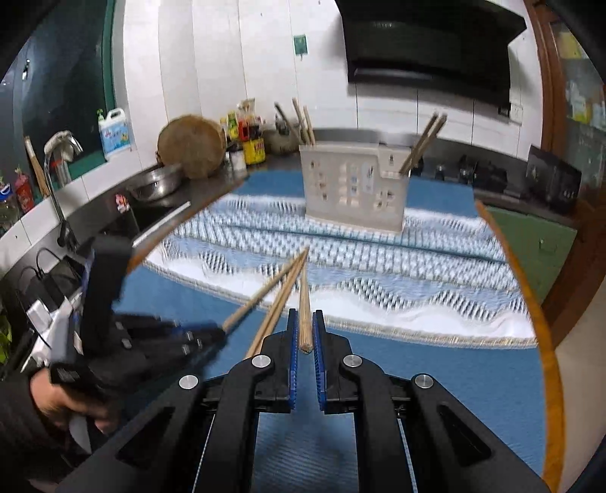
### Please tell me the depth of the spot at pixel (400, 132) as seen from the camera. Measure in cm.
The depth is 104.1 centimetres.

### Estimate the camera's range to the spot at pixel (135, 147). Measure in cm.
Roughly 80.7 centimetres from the viewpoint.

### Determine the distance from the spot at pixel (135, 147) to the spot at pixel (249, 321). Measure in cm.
That's roughly 108.8 centimetres.

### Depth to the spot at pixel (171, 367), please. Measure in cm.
It's 14.0 centimetres away.

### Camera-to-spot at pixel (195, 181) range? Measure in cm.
The camera is 91.7 centimetres from the spot at pixel (195, 181).

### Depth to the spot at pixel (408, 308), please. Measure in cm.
Depth: 26.0 centimetres.

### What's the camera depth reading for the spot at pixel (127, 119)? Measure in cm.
The spot at pixel (127, 119) sits about 70.8 centimetres away.

